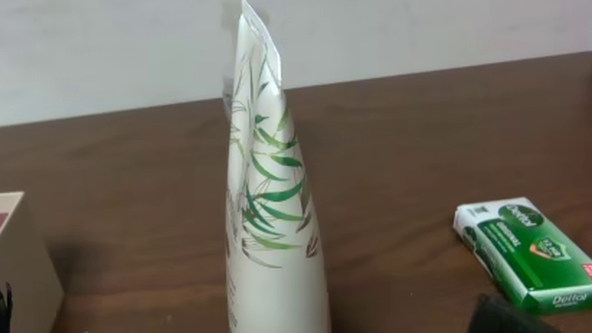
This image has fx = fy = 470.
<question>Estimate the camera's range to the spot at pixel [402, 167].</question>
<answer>Approximately 45.2 centimetres</answer>
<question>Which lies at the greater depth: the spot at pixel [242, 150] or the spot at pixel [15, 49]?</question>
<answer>The spot at pixel [15, 49]</answer>
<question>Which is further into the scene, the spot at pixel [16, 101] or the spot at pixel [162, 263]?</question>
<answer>The spot at pixel [16, 101]</answer>
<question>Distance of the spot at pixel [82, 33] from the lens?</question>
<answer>Approximately 51.6 centimetres</answer>
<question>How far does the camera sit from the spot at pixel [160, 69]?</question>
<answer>Approximately 55.8 centimetres</answer>
